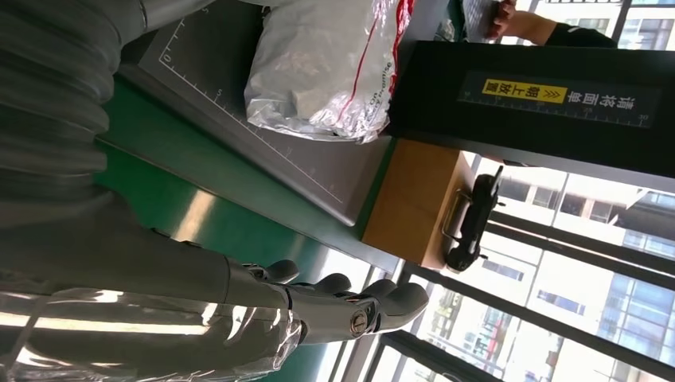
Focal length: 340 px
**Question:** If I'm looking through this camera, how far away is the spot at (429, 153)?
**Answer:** 56.7 cm

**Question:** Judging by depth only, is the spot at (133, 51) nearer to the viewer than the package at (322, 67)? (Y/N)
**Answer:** Y

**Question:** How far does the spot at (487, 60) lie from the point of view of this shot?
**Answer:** 44.2 cm

